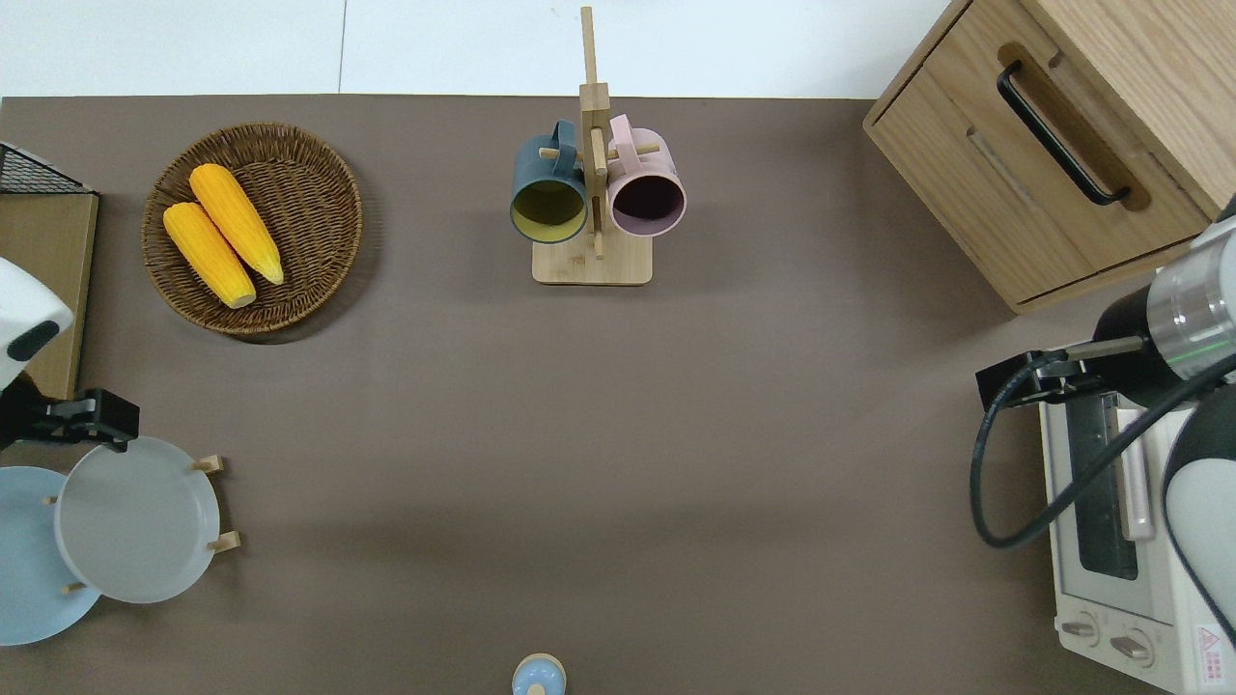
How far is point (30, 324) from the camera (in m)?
0.42
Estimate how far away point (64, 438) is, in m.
0.51
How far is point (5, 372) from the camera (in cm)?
42.1
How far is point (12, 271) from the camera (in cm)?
43.6
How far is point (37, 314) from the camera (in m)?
0.43
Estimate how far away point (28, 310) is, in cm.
42.6
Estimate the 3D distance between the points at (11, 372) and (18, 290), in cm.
5.3
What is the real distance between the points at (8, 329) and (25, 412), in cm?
8.0
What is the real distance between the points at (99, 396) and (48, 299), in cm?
9.9
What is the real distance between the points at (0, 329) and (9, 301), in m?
0.02
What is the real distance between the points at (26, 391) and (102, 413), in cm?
4.9
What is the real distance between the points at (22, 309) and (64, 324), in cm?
2.4
